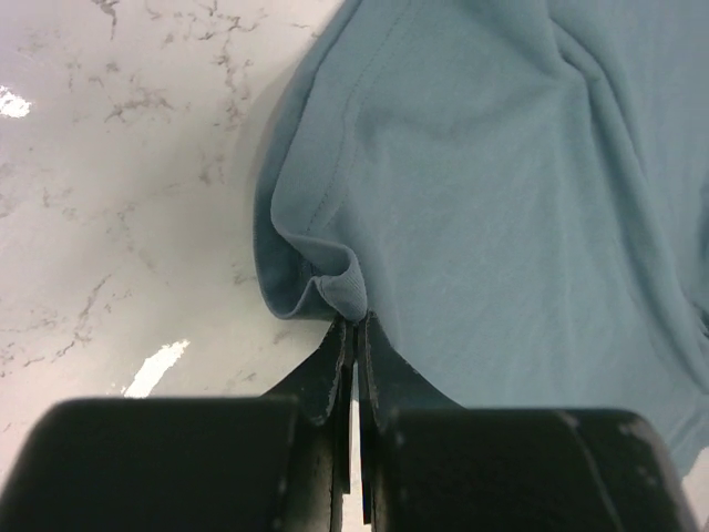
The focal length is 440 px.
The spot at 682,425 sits 0.452 meters from the camera.
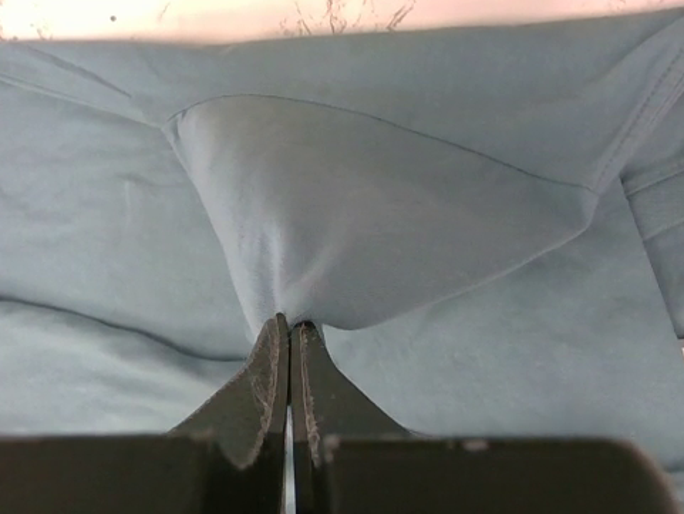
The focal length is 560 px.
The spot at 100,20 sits 0.350 meters from the camera.
